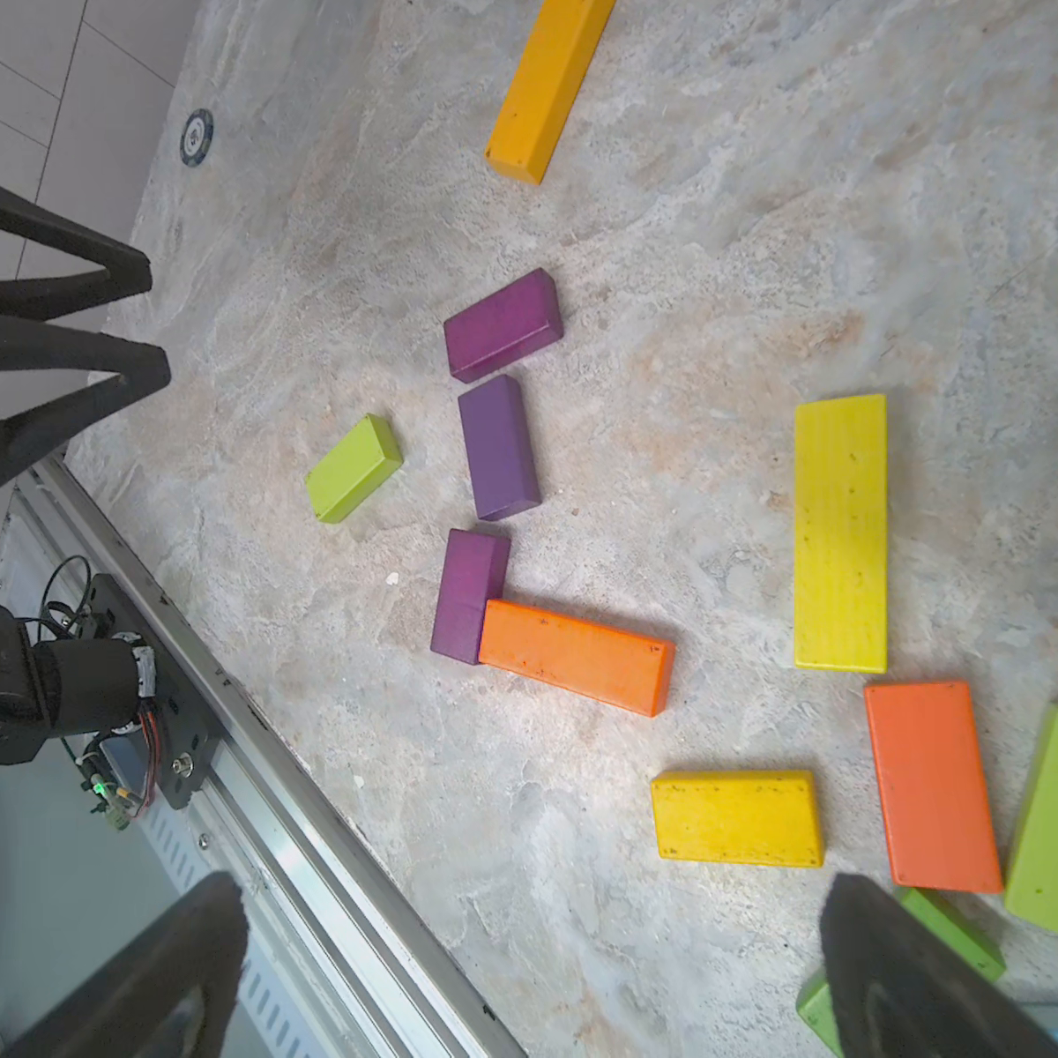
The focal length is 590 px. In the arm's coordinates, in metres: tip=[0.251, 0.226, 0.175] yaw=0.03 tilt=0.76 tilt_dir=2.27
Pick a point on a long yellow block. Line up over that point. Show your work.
Long yellow block: pixel (532, 112)
Where the gripper would land: (747, 741)
Gap right in the image ≈ -0.088 m
Gap up in the image ≈ 0.275 m
Image right, in the arm's axes = (cos(yaw), sin(yaw)) = (cos(0.03), sin(0.03)) = (1.000, 0.030)
Image up, in the arm's axes = (-sin(yaw), cos(yaw)) = (-0.030, 1.000)
Move = gap right · image right + gap up · image up = -0.088 · (1.000, 0.030) + 0.275 · (-0.030, 1.000) = (-0.096, 0.272) m
Target = tip + move = (0.251, 0.226) + (-0.096, 0.272) = (0.155, 0.498) m
Distance to move = √((-0.096)² + 0.272²) = 0.288 m
Lined up to begin with (within 0.02 m)? 0.288 ≥ 0.02, so no
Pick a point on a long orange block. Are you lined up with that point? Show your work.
Long orange block: pixel (578, 655)
Where the gripper would land: (747, 741)
Gap right in the image ≈ -0.068 m
Gap up in the image ≈ 0.031 m
Image right, in the arm's axes = (cos(yaw), sin(yaw)) = (cos(0.03), sin(0.03)) = (1.000, 0.030)
Image up, in the arm's axes = (-sin(yaw), cos(yaw)) = (-0.030, 1.000)
Move = gap right · image right + gap up · image up = -0.068 · (1.000, 0.030) + 0.031 · (-0.030, 1.000) = (-0.069, 0.029) m
Target = tip + move = (0.251, 0.226) + (-0.069, 0.029) = (0.182, 0.255) m
Distance to move = √((-0.069)² + 0.029²) = 0.075 m
Lined up (within 0.02 m)? 0.075 ≥ 0.02, so no
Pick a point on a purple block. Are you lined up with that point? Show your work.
Purple block: pixel (514, 321)
Where the gripper would land: (747, 741)
Gap right in the image ≈ -0.101 m
Gap up in the image ≈ 0.181 m
Image right, in the arm's axes = (cos(yaw), sin(yaw)) = (cos(0.03), sin(0.03)) = (1.000, 0.030)
Image up, in the arm's axes = (-sin(yaw), cos(yaw)) = (-0.030, 1.000)
Move = gap right · image right + gap up · image up = -0.101 · (1.000, 0.030) + 0.181 · (-0.030, 1.000) = (-0.106, 0.178) m
Target = tip + move = (0.251, 0.226) + (-0.106, 0.178) = (0.145, 0.404) m
Distance to move = √((-0.106)² + 0.178²) = 0.207 m
Lined up (within 0.02 m)? 0.207 ≥ 0.02, so no
